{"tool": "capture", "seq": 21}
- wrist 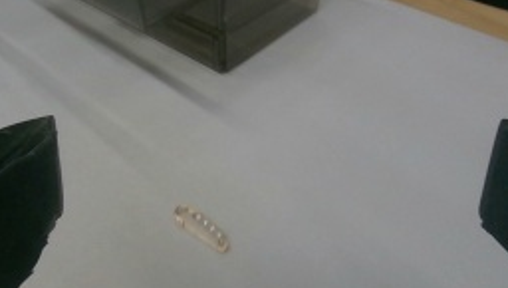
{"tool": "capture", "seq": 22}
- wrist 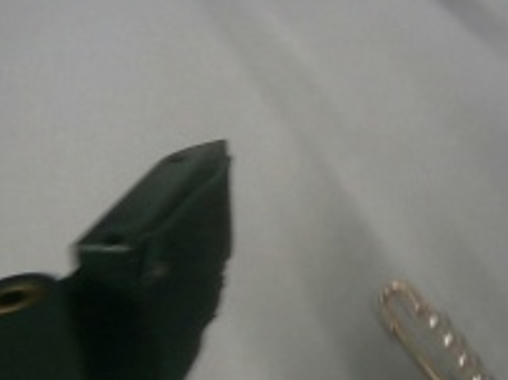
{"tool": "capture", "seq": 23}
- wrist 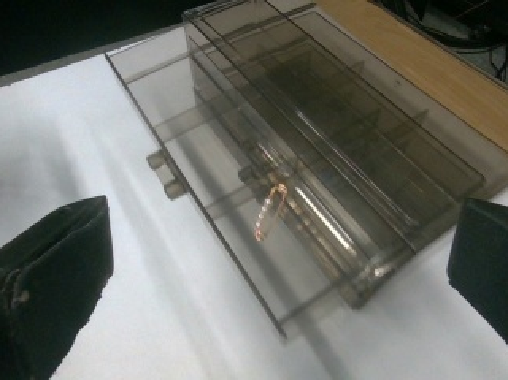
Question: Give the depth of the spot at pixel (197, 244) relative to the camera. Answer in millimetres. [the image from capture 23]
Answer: 269mm

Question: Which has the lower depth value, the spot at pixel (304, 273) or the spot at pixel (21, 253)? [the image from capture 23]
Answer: the spot at pixel (21, 253)

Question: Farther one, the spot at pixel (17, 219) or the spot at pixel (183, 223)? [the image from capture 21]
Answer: the spot at pixel (183, 223)

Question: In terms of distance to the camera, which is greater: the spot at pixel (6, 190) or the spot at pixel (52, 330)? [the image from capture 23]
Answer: the spot at pixel (6, 190)

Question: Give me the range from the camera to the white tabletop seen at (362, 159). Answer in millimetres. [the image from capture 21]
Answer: 286mm

